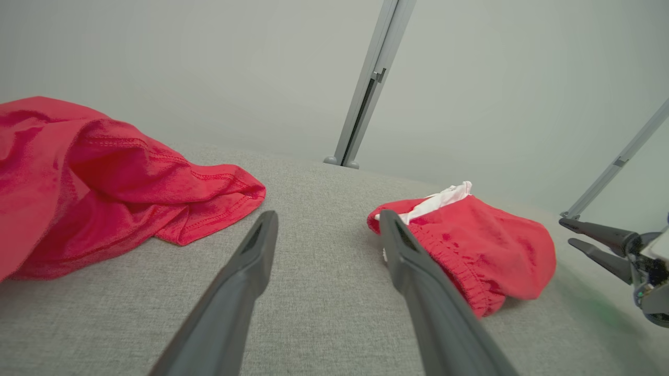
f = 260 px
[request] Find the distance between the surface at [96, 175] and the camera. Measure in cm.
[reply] 16.4 cm
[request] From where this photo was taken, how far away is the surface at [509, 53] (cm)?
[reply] 65.2 cm
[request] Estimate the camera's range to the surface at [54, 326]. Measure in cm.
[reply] 13.2 cm
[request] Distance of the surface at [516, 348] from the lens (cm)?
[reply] 20.8 cm
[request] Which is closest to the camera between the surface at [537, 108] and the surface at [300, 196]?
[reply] the surface at [300, 196]
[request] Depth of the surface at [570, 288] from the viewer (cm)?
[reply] 30.2 cm
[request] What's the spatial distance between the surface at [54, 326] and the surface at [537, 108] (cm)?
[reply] 103.7 cm
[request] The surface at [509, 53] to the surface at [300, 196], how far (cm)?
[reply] 70.9 cm
